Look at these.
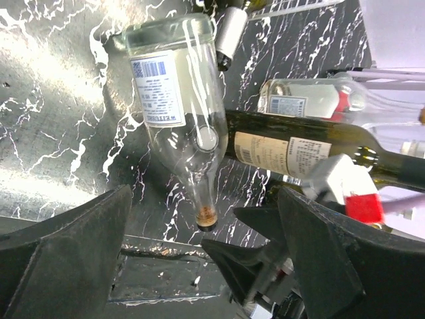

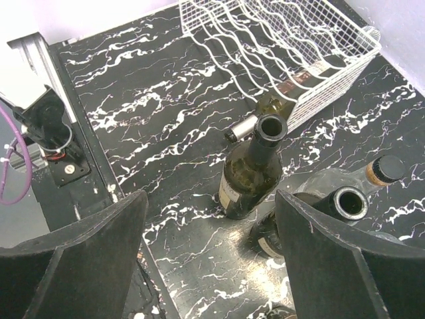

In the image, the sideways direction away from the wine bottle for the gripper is left.
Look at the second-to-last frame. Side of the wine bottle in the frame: right.
